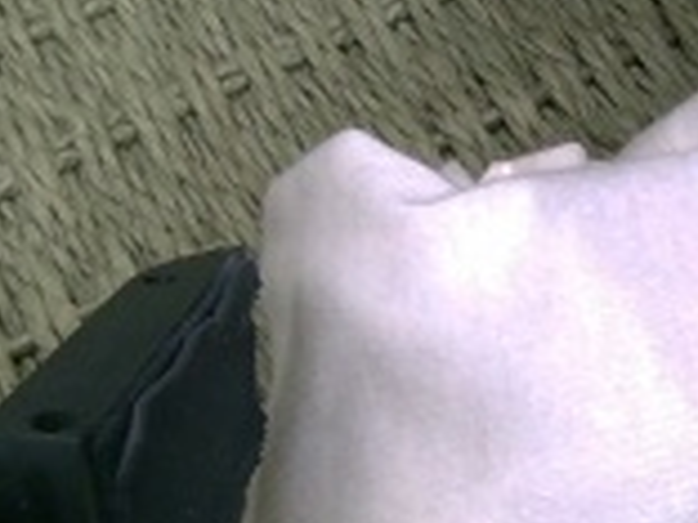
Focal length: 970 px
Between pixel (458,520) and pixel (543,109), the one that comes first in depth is pixel (458,520).
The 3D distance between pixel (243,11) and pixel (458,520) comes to 0.11 m.
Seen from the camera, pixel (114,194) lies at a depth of 0.16 m.
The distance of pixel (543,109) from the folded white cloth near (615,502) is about 0.10 m.
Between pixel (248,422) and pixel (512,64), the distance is 0.09 m.
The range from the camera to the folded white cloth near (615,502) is 0.08 m.
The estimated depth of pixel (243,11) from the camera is 0.17 m.
